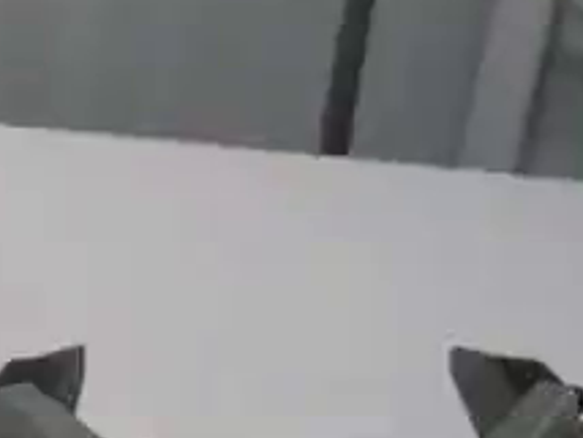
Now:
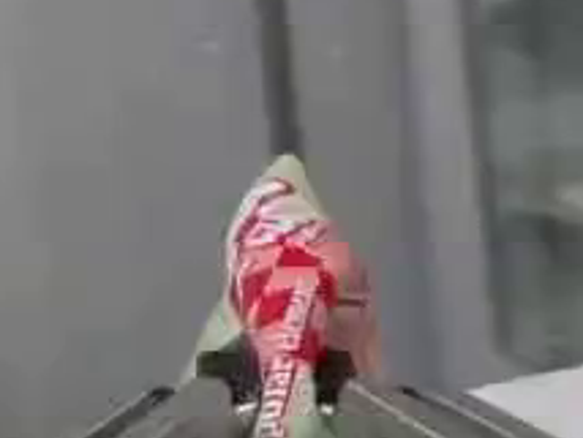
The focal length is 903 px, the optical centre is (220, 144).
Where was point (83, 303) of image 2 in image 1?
[134, 24]
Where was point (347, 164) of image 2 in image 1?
out of view
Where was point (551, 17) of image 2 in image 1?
out of view
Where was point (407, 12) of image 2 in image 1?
out of view
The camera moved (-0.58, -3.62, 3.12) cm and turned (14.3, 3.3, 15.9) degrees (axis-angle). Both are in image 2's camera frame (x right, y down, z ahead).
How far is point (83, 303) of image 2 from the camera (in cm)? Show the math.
Same point in image 1: (134, 24)
Lens distortion: small
With the camera's turn undone = (134, 24) rotated by (-14.3, -3.3, -15.9) degrees = (83, 283)
Disparity in y = 283 - 303 = -20 px
Pixels from centre = 283 - 144 = 139 px
Depth = (focal length * move down - pixels from centre * move ahead) / disparity = (903 * (-3.62) - 139 * 3.12) / (-20) = (-3268.86 - 433.68) / (-20) = -3702.54 / (-20) = 185.1 cm
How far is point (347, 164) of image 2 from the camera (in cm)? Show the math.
Same point in image 1: out of view, so can't triangulate
Depth ≈ 191.0 cm
